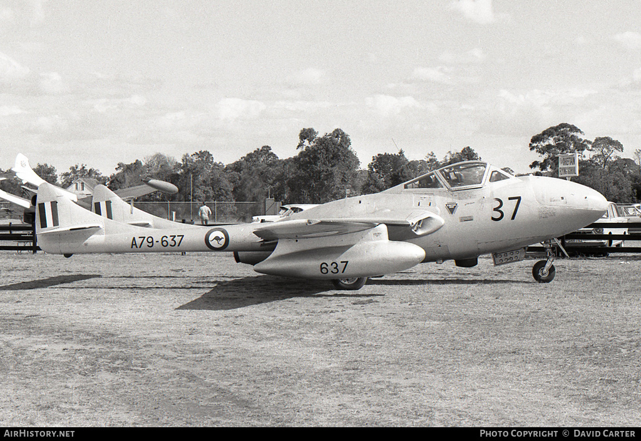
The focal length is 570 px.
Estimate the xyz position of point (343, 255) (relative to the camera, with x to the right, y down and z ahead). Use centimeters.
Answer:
(44, 66, 1070)

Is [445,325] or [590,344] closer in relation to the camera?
[590,344]

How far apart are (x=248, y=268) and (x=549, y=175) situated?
55.4m

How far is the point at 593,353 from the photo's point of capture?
6.21m

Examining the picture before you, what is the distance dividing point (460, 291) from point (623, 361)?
17.2ft

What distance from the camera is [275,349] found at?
679cm

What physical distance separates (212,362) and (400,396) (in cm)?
226

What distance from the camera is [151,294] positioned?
11.4 m

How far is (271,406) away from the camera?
185 inches

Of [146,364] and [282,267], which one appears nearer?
[146,364]

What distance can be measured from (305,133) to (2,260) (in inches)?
2163

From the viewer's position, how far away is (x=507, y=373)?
5520 mm

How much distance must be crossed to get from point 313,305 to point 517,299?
359 centimetres

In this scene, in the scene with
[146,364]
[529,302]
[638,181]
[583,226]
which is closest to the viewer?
[146,364]

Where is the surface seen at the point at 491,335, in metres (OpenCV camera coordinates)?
(2.17, 1.45, 7.22)

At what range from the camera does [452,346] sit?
6.72 m

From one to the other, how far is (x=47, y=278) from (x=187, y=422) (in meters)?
11.3

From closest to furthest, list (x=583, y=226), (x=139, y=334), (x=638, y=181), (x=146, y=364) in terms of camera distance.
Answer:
(x=146, y=364) → (x=139, y=334) → (x=583, y=226) → (x=638, y=181)

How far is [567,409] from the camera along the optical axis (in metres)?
4.47

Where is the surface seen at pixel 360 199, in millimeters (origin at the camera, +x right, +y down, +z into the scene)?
(849, -448, 12180)

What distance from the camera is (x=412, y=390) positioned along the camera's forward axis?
199 inches

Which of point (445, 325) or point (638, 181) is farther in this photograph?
point (638, 181)

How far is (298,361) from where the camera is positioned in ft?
20.4
